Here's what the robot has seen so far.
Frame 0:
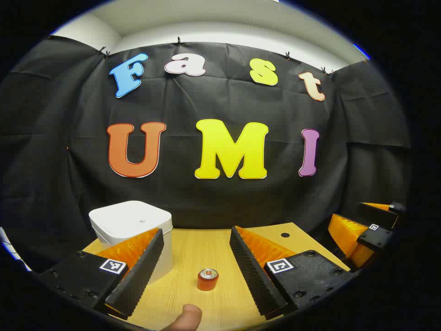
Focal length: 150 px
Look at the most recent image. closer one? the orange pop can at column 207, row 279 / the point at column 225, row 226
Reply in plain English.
the orange pop can at column 207, row 279
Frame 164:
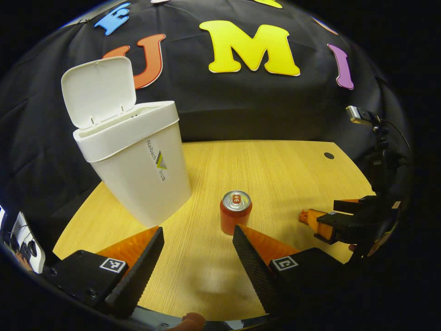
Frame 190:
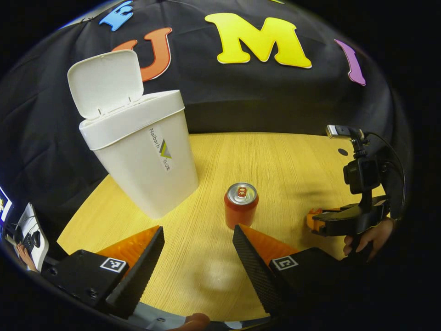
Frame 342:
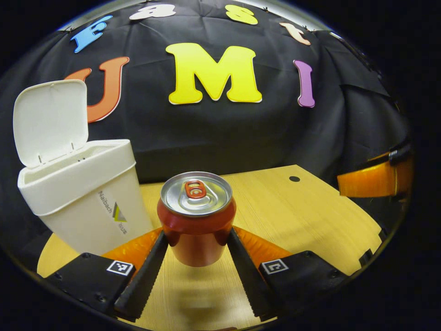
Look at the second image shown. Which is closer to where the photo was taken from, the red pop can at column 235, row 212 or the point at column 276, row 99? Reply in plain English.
The red pop can at column 235, row 212 is closer to the camera.
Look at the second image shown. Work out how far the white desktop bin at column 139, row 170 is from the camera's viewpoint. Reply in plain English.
0.230 metres or so.
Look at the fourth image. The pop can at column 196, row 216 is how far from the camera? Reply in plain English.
I'd say 0.090 metres.
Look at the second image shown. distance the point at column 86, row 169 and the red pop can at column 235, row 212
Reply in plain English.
The distance is about 0.842 metres.
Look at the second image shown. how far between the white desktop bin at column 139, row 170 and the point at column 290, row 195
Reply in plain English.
Straight line: 0.390 metres.
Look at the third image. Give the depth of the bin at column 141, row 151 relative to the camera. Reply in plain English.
It's 0.222 metres away.
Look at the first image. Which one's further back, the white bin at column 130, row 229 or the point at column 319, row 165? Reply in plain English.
It would be the point at column 319, row 165.
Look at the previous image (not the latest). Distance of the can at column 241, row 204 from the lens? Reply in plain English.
It's about 0.235 metres away.
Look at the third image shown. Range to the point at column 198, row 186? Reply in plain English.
The depth is 0.416 metres.
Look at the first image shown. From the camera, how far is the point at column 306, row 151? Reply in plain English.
0.674 metres, roughly.
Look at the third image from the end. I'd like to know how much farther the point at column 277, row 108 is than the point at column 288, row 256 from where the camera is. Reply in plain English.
Approximately 0.437 metres.
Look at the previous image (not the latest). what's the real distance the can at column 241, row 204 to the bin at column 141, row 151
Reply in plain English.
Somewhere around 0.197 metres.
